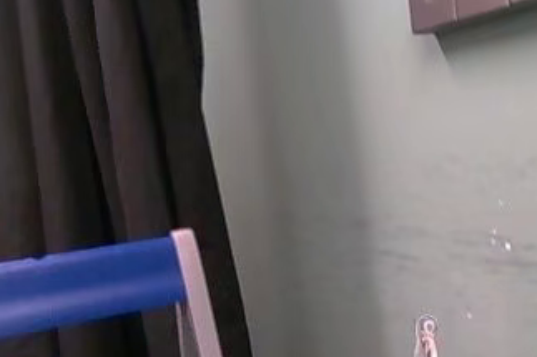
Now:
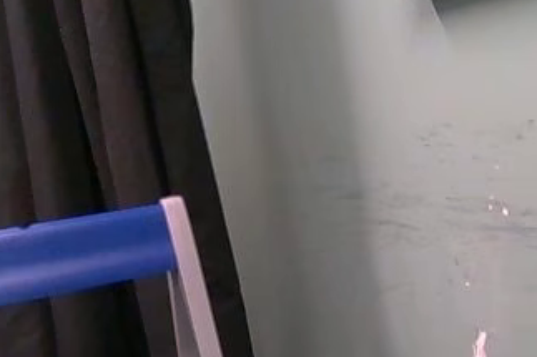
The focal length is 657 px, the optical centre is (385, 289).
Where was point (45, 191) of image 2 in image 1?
[55, 215]
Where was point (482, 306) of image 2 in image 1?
[485, 338]
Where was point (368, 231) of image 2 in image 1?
[372, 261]
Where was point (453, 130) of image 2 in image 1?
[457, 165]
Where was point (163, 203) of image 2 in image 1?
[174, 236]
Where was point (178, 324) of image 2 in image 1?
[185, 353]
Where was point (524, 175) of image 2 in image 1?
[527, 210]
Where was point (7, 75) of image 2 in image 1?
[21, 104]
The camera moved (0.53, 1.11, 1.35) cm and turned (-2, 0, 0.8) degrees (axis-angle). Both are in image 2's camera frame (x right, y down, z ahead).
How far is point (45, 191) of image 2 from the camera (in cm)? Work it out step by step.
Same point in image 1: (55, 215)
Lens distortion: small
Corrected for the turn = (55, 215) rotated by (2, 0, -0.8) degrees = (52, 196)
Shift in x = 52 - 45 = 7 px, too small to triangulate
Depth ~ 106.8 cm
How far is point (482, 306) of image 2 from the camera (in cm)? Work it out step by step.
Same point in image 1: (485, 338)
Lens distortion: small
Corrected for the turn = (485, 338) rotated by (2, 0, -0.8) degrees = (485, 314)
Shift in y = 314 - 306 = 8 px, too small to triangulate
Depth ~ 93.9 cm
